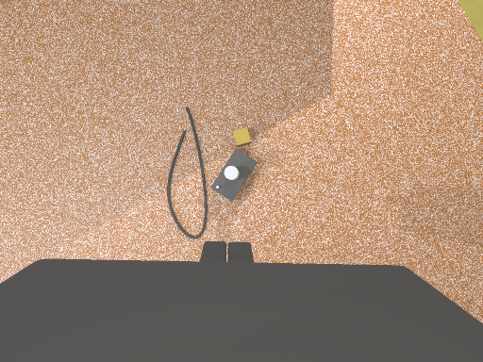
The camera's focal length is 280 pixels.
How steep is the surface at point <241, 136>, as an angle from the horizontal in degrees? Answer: 0 degrees
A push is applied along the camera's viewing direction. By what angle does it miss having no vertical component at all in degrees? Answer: 88 degrees
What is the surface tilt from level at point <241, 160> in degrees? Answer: 0 degrees
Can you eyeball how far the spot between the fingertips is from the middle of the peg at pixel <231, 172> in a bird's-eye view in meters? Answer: 0.06 metres
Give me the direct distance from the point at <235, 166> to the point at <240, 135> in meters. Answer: 0.06 metres
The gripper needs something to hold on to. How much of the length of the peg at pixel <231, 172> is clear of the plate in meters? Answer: 0.04 metres
